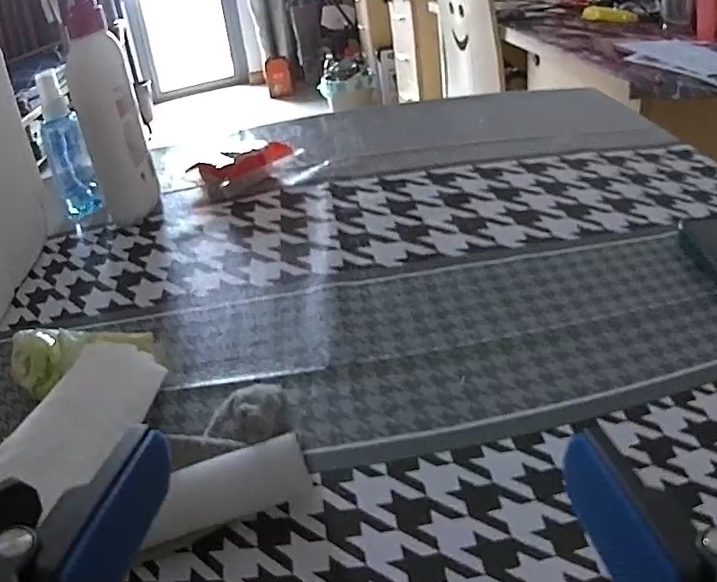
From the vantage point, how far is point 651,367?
196 millimetres

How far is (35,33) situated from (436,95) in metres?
2.984

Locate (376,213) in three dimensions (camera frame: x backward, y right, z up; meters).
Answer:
(-0.323, 0.011, 0.048)

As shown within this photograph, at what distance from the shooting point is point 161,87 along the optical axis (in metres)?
3.414

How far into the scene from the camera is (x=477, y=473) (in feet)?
0.562

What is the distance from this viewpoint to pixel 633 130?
0.401 metres

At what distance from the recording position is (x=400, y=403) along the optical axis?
20.1 cm

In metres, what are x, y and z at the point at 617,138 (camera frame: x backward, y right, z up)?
(-0.389, 0.216, 0.127)

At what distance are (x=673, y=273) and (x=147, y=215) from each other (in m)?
0.348

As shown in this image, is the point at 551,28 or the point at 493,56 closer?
the point at 551,28

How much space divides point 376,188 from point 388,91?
2162 mm

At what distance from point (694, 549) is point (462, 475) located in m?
0.112

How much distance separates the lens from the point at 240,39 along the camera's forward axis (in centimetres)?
332.6

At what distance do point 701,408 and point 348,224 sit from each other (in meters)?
0.219

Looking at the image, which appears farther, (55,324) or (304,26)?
(304,26)

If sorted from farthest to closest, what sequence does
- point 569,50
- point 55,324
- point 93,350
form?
point 569,50 → point 55,324 → point 93,350

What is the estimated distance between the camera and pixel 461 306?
24.3 centimetres

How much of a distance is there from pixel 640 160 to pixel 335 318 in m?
0.273

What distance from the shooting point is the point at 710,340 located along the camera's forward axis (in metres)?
0.201

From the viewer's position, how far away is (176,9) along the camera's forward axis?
3.138m

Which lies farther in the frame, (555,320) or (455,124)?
(455,124)

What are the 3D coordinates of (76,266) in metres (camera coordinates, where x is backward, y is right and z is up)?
(-0.320, -0.190, 0.017)

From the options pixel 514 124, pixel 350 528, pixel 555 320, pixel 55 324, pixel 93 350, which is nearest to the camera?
pixel 350 528
